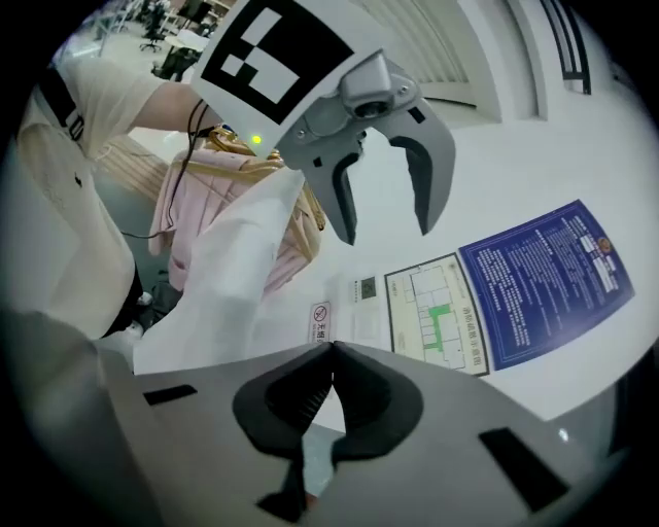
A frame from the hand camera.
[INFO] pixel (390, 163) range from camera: 72.9 centimetres.
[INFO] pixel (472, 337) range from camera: 24.8 centimetres.
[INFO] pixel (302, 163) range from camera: 10.6 centimetres.
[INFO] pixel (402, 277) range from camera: 42.5 centimetres.
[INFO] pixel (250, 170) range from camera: 26.3 centimetres.
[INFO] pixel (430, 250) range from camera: 40.2 centimetres.
